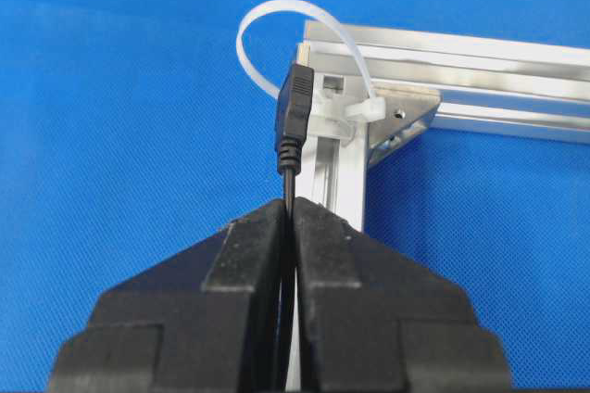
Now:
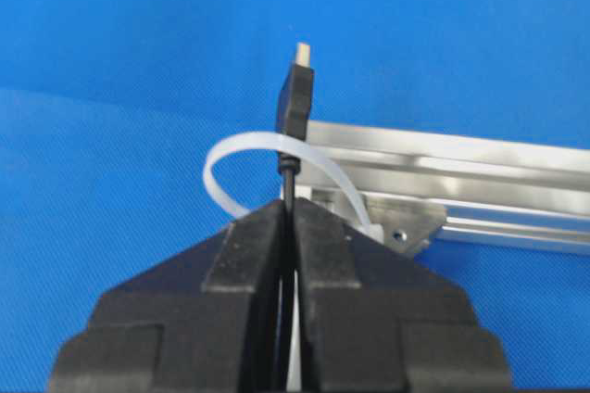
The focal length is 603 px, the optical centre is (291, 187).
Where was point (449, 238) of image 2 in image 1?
[444, 127]
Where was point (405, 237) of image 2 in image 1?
[404, 116]
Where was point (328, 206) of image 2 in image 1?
[338, 91]
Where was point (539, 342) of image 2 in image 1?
[521, 213]
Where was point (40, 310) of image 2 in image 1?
[88, 181]
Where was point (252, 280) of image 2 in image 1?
on the gripper
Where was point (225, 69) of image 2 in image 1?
out of view
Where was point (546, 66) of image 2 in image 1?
out of view
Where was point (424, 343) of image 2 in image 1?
on the gripper
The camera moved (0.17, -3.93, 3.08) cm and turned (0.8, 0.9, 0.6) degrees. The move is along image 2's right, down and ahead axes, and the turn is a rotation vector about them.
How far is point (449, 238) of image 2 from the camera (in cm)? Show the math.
In image 1: (444, 127)
Lens distortion: small
With the camera's turn undone = (444, 127) rotated by (-0.8, -0.9, -0.6) degrees = (433, 134)
Disparity in y = 134 − 238 = -104 px
Pixels from centre = 134 − 187 = -53 px
Depth = (focal length × move down − pixels from centre × move ahead) ÷ disparity = (603 × (-3.93) − (-53) × 3.08) ÷ (-104) = (-2369.79 − (-163.24)) ÷ (-104) = -2206.55 ÷ (-104) = 21.2 cm
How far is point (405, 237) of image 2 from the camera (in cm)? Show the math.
In image 1: (404, 116)
Lens distortion: small
With the camera's turn undone = (404, 116) rotated by (-0.8, -0.9, -0.6) degrees = (393, 124)
Disparity in y = 124 − 237 = -113 px
Pixels from centre = 124 − 187 = -63 px
Depth = (focal length × move down − pixels from centre × move ahead) ÷ disparity = (603 × (-3.93) − (-63) × 3.08) ÷ (-113) = (-2369.79 − (-194.04)) ÷ (-113) = -2175.75 ÷ (-113) = 19.3 cm
